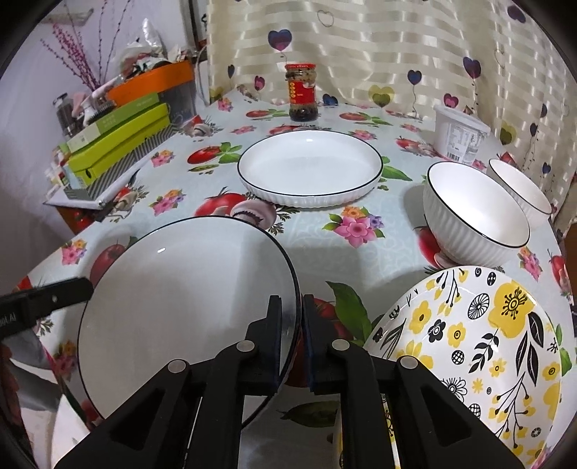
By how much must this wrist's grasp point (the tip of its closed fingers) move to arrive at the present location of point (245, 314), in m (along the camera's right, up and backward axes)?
(-0.030, -0.011, -0.015)

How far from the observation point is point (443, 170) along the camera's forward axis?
0.173 metres

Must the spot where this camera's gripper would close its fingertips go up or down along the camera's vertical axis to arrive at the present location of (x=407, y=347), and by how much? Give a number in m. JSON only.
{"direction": "down", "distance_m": 0.027}

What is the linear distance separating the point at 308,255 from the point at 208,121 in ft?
1.549

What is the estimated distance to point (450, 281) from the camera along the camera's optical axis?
110 mm

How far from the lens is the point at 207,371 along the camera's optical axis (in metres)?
0.067

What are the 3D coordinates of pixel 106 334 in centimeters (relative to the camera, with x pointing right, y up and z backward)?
(-15.1, -7.4, -12.9)

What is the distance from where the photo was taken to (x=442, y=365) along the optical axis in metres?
0.108

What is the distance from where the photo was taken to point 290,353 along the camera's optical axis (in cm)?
10.3

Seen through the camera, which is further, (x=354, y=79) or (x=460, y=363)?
(x=354, y=79)

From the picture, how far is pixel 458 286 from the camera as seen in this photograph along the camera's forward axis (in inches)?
4.37

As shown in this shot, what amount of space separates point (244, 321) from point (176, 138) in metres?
0.450

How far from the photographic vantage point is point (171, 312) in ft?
0.510

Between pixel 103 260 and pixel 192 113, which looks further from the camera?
pixel 192 113

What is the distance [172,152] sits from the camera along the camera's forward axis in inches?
15.50

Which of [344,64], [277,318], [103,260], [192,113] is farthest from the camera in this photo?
[192,113]

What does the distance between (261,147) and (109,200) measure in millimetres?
349

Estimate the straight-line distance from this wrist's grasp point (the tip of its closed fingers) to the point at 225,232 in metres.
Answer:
0.083

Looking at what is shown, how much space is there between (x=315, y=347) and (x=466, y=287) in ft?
0.371

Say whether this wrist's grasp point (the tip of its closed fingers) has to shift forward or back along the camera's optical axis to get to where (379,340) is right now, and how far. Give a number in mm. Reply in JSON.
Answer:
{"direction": "back", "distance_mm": 34}

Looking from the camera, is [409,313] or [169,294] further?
[169,294]

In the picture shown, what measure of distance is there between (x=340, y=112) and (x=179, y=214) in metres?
0.465

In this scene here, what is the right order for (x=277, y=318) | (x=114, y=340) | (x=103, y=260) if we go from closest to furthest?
(x=277, y=318)
(x=114, y=340)
(x=103, y=260)

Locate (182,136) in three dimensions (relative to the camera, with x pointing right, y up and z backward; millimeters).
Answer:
(-238, 245, -419)

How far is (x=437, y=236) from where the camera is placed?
0.160 m

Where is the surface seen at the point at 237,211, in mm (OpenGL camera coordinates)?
(-56, 37, -242)

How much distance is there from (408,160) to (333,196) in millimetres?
200
